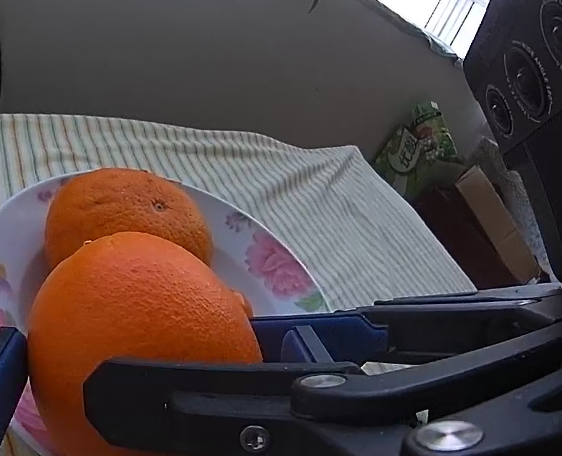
In this picture, how far from the camera is the point at (86, 46)?
43.6 centimetres

The point at (293, 51): how much farther than the point at (381, 274)?
25.6 centimetres

What is the range offset of the point at (148, 24) behind the point at (174, 362)?
38.7 centimetres

Along the viewing direction, how far away is the point at (416, 335)?
12.8 centimetres

